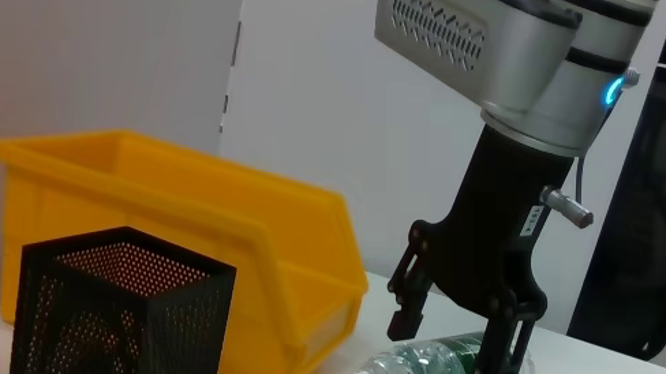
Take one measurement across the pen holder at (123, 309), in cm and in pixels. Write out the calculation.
True span ≈ 9.7 cm
Edges: (15, 326), (217, 366)
Span in the image = √((217 − 15)² + (366 − 326)²) = 206 px
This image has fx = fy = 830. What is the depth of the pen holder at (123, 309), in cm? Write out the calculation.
Distance from the camera = focal length × true span / span in the image = 830 × 9.7 / 206 = 39.1 cm
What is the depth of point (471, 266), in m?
0.42
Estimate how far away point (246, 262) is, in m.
0.47
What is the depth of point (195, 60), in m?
0.80
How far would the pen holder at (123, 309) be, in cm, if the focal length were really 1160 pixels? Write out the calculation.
Distance from the camera = focal length × true span / span in the image = 1160 × 9.7 / 206 = 54.6 cm
